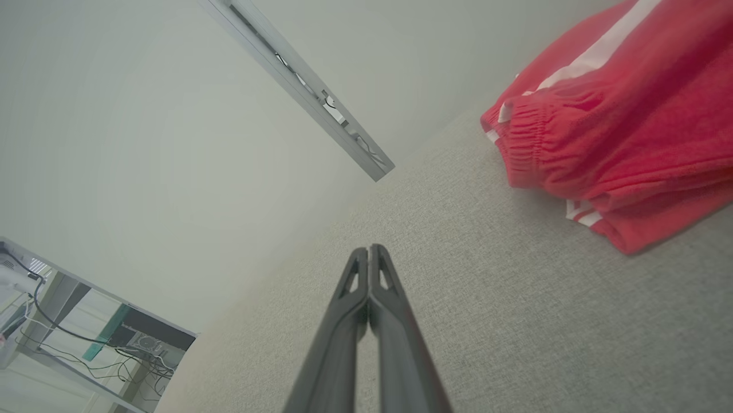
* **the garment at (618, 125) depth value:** 0.14 meters.
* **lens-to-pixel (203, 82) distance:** 0.57 meters.
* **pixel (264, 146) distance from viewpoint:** 0.66 meters.
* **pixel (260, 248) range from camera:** 0.83 meters.
